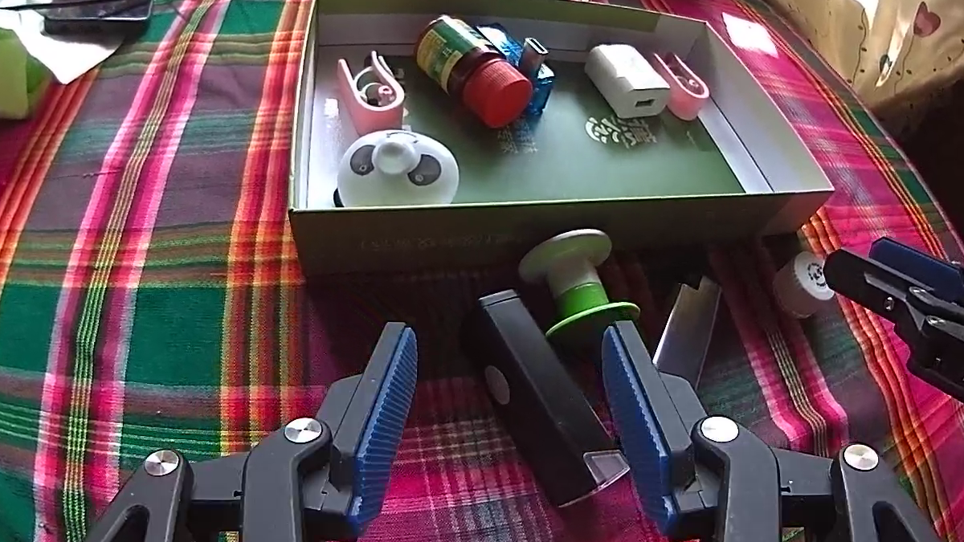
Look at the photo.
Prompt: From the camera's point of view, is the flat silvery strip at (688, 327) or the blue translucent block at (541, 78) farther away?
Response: Of the pair the blue translucent block at (541, 78) and the flat silvery strip at (688, 327), the one farther out is the blue translucent block.

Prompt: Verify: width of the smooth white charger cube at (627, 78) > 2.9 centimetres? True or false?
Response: true

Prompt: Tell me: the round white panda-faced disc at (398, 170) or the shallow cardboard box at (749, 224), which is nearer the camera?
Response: Weighing the round white panda-faced disc at (398, 170) against the shallow cardboard box at (749, 224) for camera distance, the nearer is the round white panda-faced disc.

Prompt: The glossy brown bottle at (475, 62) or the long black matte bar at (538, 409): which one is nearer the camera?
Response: Of the glossy brown bottle at (475, 62) and the long black matte bar at (538, 409), the shallower in depth is the long black matte bar.

